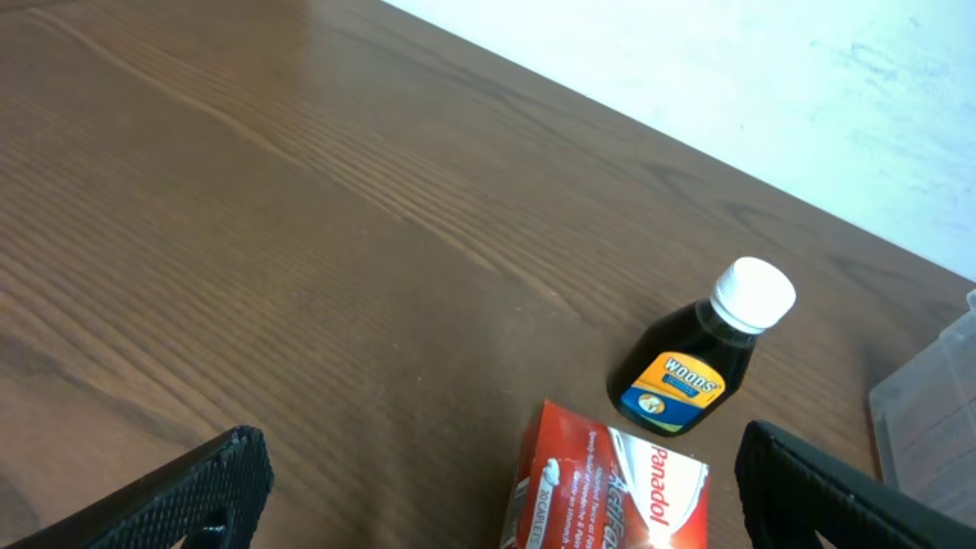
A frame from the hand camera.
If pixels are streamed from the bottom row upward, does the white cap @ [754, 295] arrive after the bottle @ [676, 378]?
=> Yes.
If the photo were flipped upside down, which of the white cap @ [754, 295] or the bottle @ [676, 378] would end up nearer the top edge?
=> The bottle.
